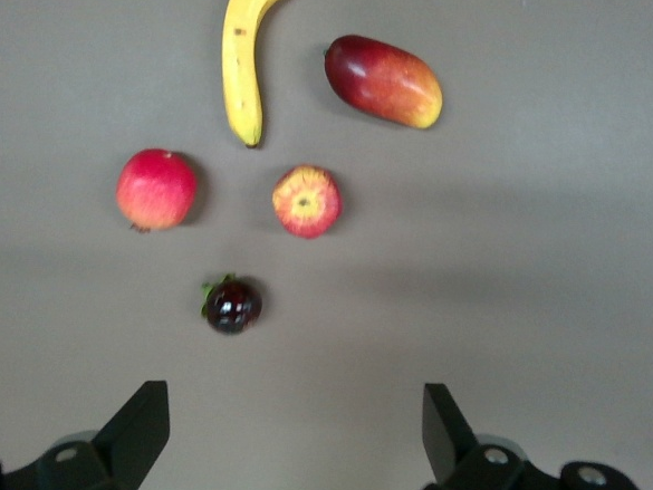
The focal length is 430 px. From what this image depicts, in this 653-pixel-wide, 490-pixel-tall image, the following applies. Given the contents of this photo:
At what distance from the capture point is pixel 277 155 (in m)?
0.462

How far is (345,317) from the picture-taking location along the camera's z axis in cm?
49.9

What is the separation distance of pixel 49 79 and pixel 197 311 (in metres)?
0.292

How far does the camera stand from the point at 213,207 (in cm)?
47.3

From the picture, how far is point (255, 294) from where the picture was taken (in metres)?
0.467

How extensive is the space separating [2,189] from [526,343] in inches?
24.29

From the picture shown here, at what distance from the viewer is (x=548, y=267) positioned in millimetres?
484

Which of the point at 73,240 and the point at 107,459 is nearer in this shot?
the point at 107,459

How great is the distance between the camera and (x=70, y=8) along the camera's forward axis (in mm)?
431

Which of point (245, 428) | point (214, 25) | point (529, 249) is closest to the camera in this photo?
point (214, 25)

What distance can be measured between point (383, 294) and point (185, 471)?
0.341 m

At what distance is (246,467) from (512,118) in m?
0.516

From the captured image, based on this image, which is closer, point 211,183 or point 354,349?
point 211,183

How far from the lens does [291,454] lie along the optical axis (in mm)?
539

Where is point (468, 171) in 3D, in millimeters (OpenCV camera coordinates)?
(151, -79, 462)

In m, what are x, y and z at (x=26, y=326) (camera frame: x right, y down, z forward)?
(-0.356, 0.097, 0.506)

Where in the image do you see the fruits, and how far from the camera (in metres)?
(233, 306), 0.448 metres

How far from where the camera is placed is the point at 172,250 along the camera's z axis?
48.4cm
